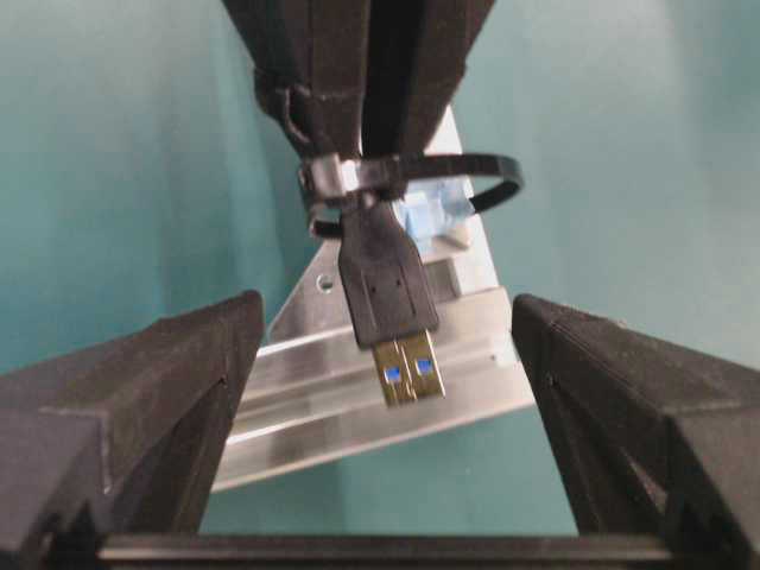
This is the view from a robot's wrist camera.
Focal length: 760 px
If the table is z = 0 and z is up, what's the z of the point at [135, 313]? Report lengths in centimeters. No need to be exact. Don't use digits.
zero centimetres

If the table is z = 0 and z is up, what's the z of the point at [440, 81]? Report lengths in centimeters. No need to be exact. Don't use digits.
nine centimetres

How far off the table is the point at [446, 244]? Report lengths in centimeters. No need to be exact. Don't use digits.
three centimetres

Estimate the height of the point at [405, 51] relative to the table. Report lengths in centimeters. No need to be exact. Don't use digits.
nine centimetres

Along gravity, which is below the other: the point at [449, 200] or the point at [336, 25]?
the point at [449, 200]

